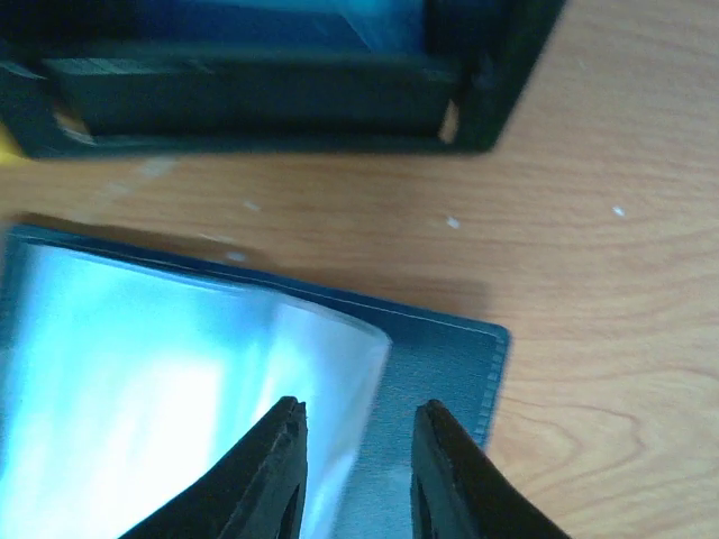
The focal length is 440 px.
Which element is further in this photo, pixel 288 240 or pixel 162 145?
pixel 288 240

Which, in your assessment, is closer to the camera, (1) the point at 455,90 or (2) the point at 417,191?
(1) the point at 455,90

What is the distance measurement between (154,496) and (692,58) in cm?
24.1

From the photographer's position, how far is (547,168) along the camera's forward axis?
0.156 m

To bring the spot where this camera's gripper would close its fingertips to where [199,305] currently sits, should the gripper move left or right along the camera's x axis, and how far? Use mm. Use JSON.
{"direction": "left", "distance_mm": 49}

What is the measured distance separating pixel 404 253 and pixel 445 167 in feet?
0.106

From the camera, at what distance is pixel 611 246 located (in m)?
0.163

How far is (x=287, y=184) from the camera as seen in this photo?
0.144 m

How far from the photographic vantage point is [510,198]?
15.5cm

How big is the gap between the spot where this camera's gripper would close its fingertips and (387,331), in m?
0.048

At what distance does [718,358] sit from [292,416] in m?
0.185

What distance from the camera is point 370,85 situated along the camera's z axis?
103 mm

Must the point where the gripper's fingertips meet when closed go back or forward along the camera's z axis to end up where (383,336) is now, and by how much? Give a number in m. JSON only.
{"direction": "forward", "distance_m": 0.046}

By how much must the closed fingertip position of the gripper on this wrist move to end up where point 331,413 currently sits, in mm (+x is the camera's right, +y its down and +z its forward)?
(-10, 15, 47)

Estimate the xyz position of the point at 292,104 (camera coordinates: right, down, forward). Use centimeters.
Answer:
(-1.6, -3.9, 10.4)

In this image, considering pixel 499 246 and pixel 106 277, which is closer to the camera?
pixel 106 277

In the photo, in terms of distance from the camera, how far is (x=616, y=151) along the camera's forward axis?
159 mm

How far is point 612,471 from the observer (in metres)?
0.175

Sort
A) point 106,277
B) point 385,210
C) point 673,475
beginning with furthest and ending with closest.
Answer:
point 673,475
point 385,210
point 106,277

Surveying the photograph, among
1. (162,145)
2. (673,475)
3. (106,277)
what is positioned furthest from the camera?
(673,475)

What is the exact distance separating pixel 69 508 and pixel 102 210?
94mm

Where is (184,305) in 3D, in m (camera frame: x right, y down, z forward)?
(-0.052, 0.012, 0.131)

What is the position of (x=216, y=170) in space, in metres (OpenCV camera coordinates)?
(-0.046, -0.031, 0.140)

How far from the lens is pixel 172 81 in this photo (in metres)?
0.095

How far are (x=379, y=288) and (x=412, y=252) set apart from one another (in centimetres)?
1.7

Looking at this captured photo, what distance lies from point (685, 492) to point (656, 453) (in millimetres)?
24

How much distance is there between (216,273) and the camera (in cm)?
14.0
